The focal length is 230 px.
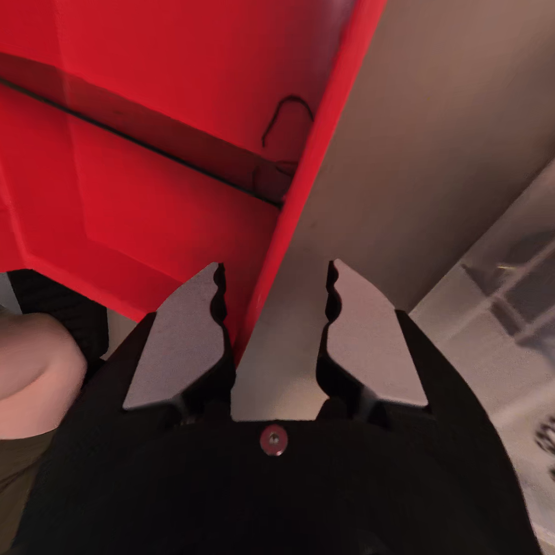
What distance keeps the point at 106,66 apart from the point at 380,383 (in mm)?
238

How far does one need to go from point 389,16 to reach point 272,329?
21.5cm

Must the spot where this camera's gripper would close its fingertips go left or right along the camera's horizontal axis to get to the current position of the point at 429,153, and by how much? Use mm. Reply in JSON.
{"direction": "right", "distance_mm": 85}

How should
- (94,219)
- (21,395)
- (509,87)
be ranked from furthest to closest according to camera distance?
(21,395)
(94,219)
(509,87)

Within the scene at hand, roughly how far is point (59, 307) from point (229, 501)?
35.6 centimetres

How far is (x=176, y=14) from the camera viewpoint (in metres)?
0.13

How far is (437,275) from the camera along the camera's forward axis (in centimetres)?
15.6

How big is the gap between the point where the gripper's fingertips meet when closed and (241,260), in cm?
5.7

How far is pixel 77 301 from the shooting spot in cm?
26.8

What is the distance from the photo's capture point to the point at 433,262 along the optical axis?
0.503ft

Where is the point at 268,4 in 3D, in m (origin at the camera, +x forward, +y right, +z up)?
(0.118, -0.004, 0.139)

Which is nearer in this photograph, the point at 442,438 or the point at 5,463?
the point at 442,438

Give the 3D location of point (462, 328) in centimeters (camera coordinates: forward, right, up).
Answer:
(15.9, 12.6, -3.5)

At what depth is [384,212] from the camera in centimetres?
14.8

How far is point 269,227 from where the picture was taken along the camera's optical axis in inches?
6.82

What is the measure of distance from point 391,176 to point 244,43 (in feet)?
0.36

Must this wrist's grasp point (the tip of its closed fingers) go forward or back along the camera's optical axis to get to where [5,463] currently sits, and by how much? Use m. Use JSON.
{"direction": "forward", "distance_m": 0.131}

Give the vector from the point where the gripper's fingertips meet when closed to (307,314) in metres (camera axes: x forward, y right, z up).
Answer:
(0.058, 0.028, -0.039)

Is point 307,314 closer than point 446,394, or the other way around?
point 446,394

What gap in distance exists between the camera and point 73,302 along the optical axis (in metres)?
0.27

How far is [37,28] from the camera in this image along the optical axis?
145 millimetres

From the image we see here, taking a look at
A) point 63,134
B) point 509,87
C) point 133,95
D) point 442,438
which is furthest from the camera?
point 63,134

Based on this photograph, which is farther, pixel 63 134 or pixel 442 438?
pixel 63 134

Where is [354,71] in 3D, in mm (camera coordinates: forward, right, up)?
(73, 24, 64)

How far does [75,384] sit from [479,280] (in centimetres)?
45.4

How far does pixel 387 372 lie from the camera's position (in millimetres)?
69

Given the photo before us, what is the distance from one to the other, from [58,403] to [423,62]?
0.48 metres
